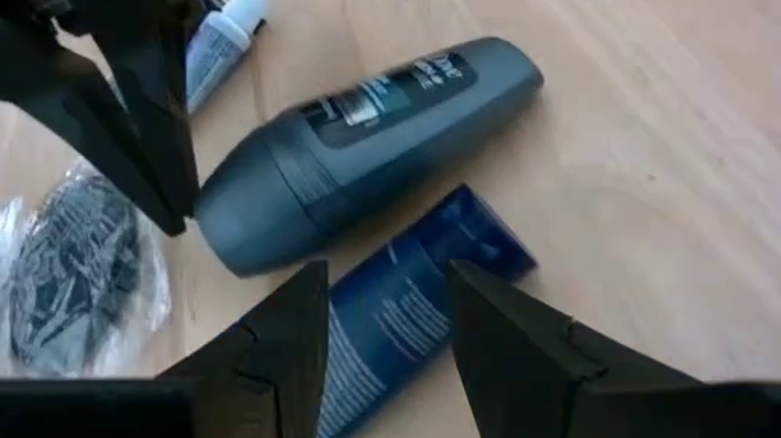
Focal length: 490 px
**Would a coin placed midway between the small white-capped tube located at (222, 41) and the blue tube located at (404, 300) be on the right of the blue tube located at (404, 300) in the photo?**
no

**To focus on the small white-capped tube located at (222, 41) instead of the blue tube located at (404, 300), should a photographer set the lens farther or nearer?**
farther

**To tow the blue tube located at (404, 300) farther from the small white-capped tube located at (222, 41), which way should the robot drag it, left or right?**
right

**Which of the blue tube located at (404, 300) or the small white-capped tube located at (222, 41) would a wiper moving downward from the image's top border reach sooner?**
the small white-capped tube

